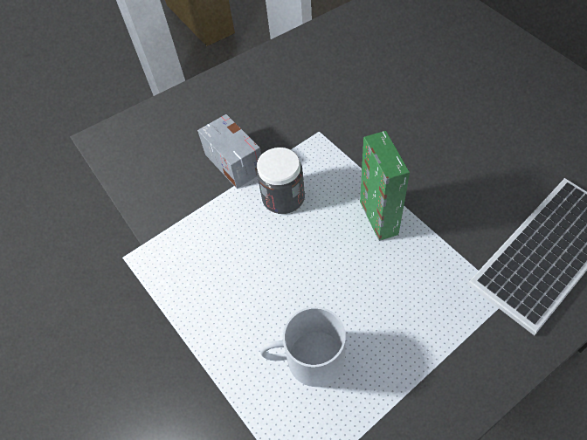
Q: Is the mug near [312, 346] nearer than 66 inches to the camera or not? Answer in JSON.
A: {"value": true}
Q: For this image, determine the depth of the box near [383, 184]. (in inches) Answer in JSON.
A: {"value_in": 32.1}
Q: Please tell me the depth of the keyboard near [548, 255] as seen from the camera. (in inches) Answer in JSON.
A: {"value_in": 34.8}
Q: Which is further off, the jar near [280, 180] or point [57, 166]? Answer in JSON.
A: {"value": "point [57, 166]"}
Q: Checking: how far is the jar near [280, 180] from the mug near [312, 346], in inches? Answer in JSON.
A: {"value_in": 10.9}
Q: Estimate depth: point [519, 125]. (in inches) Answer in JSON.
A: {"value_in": 42.1}
